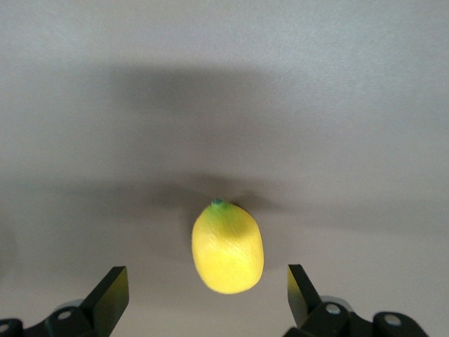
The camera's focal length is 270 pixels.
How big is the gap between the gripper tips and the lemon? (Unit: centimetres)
4.9
